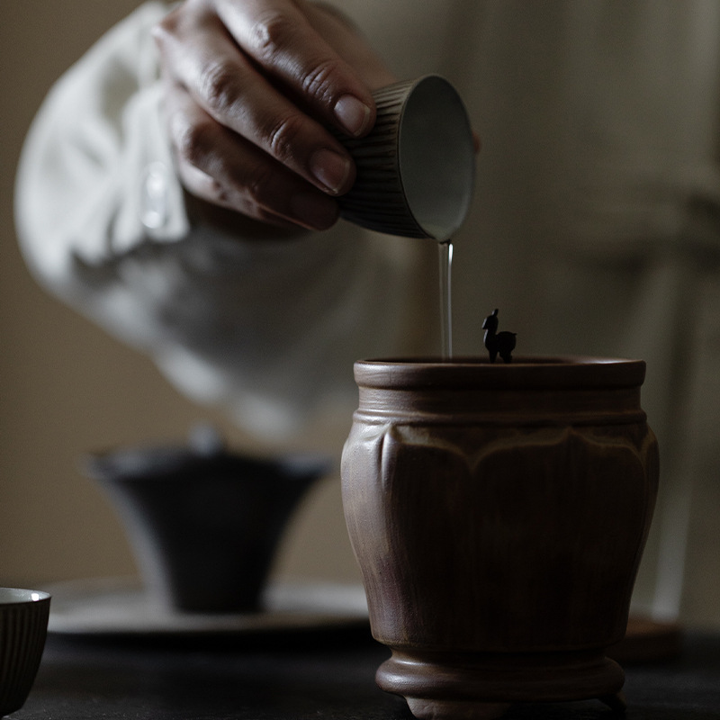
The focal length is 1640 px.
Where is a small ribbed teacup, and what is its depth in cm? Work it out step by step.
Pixel: (414, 163)
Edge pixels: (398, 235), (434, 75)
Apparent size = √((434 - 398)² + (235 - 75)²) = 164 px
True size ≈ 6.1 cm
Distance from the camera = focal length · true size / apparent size = 1640 · 6.1 / 164 = 61.0 cm
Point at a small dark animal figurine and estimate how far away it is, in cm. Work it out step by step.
Pixel: (498, 339)
Edge pixels: (488, 315), (507, 362)
Apparent size = √((507 - 488)² + (362 - 315)²) = 51 px
True size ≈ 1.7 cm
Distance from the camera = focal length · true size / apparent size = 1640 · 1.7 / 51 = 54.7 cm
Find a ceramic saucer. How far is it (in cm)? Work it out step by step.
Pixel: (156, 618)
Edge pixels: (50, 610), (366, 607)
Apparent size = √((366 - 50)² + (610 - 607)²) = 316 px
True size ≈ 14.4 cm
Distance from the camera = focal length · true size / apparent size = 1640 · 14.4 / 316 = 74.7 cm
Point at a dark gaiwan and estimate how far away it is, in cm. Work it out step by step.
Pixel: (205, 517)
Edge pixels: (88, 473), (283, 529)
Apparent size = √((283 - 88)² + (529 - 473)²) = 203 px
True size ≈ 9.2 cm
Distance from the camera = focal length · true size / apparent size = 1640 · 9.2 / 203 = 74.3 cm
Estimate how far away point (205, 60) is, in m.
0.628
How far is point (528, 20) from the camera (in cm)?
97.9
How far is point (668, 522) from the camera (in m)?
0.926
